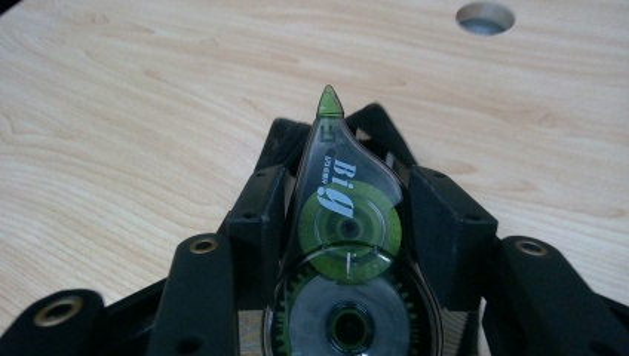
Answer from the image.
Estimate the distance that separates the surface at (x=54, y=132) and the surface at (x=187, y=232). In millimetres, please. 180
What depth would a depth sensor at the camera report for the surface at (x=183, y=183)? In millimetres, please. 242
Estimate the camera's range to the surface at (x=537, y=58). In millimetres, please. 259
Kindly provide the distance between the surface at (x=76, y=109) and the surface at (x=183, y=183). In millimetres, please. 154
Determine whether the surface at (x=600, y=251) is located at a distance greater than 300 mm from the camera. (yes/no) No
For my depth test, please say which of the surface at (x=123, y=312) and the surface at (x=187, y=232) is the farther object. surface at (x=187, y=232)
How far off is the surface at (x=76, y=109) from whoever took this picture? In millimetres, please. 301
